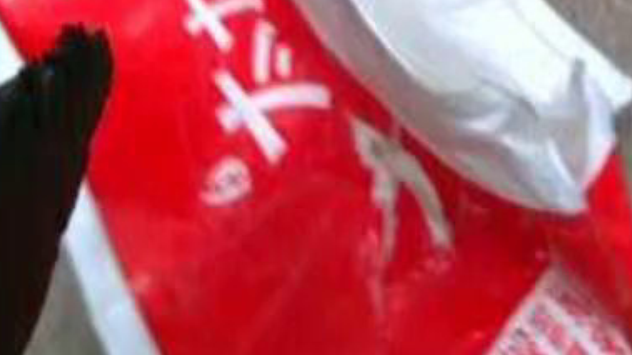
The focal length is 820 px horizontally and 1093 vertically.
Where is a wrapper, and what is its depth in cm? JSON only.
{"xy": [359, 214], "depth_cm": 15.5}
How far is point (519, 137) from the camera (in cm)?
13.8
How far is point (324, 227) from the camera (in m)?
0.155
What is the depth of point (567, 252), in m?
0.140
